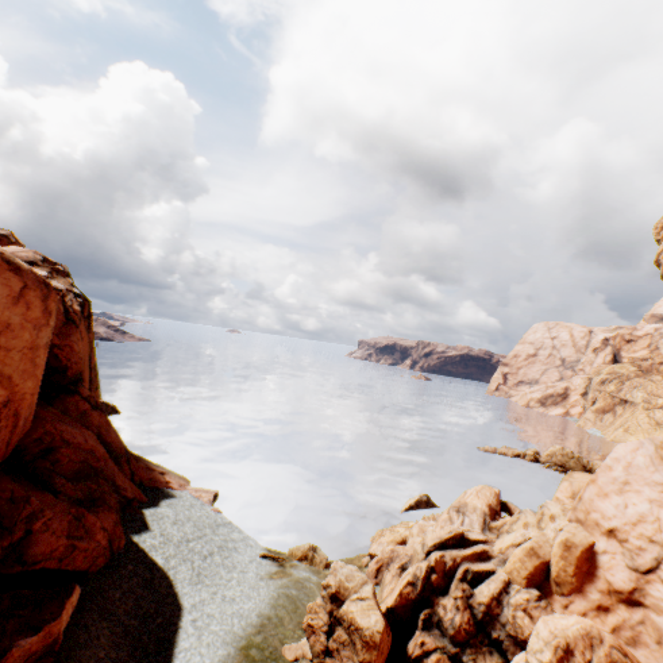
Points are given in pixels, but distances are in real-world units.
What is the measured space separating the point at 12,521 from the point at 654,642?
22.0m

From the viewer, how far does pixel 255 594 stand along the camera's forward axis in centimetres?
2029

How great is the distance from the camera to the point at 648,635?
14388 mm

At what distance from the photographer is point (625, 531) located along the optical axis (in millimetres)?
15570

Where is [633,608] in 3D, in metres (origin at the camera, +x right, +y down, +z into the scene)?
(9.95, 9.01, 14.90)

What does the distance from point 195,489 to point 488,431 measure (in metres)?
56.4

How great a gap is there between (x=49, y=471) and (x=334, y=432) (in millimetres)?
41020

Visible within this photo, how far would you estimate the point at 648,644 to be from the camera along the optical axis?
47.0ft

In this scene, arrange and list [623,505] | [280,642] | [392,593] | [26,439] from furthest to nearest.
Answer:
[26,439], [392,593], [280,642], [623,505]

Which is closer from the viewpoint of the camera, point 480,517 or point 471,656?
point 471,656

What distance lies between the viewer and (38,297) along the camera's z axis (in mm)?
21383

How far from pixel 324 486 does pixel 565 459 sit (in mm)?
35392

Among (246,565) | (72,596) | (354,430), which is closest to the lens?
(72,596)

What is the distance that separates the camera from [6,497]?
58.1 feet

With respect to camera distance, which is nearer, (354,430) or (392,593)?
(392,593)

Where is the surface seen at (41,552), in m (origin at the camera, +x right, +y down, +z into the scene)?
(-10.57, 7.99, 16.77)

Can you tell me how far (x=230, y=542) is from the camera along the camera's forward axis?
83.2 ft

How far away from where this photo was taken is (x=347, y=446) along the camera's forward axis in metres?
52.4

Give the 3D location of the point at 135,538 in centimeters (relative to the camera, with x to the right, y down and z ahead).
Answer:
(-914, 956, 2137)

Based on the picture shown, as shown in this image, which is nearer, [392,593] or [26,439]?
[392,593]

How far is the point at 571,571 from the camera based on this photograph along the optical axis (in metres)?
16.2

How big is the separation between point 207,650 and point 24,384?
1354 centimetres

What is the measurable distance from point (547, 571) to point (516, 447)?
5240 cm
